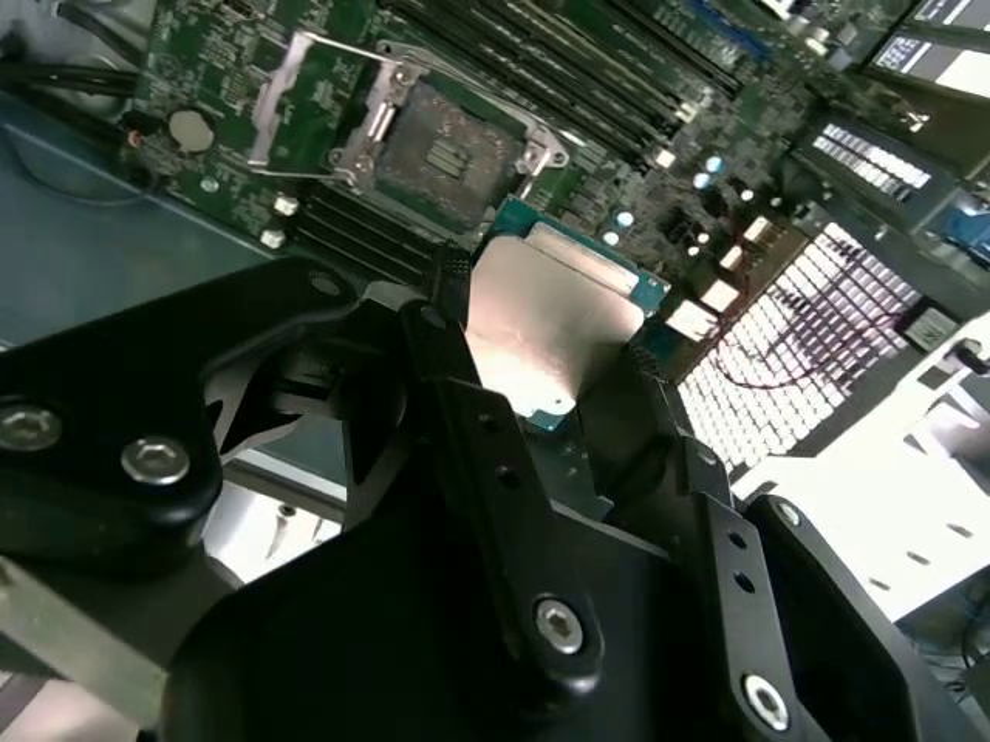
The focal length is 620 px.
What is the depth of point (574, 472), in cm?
32.3
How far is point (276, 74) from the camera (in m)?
0.232
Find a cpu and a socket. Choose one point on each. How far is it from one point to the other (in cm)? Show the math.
Cpu: at (556, 302), depth ≈ 14.3 cm
Socket: at (441, 147), depth ≈ 30.0 cm
Gap in the image plane ≈ 10.1 cm
Depth gap = 30.0 − 14.3 = 15.7 cm
Total distance = √(gap in the image plane² + depth gap²) = √(10.1² + 15.7²) = 18.7 cm
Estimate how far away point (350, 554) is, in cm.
6.8
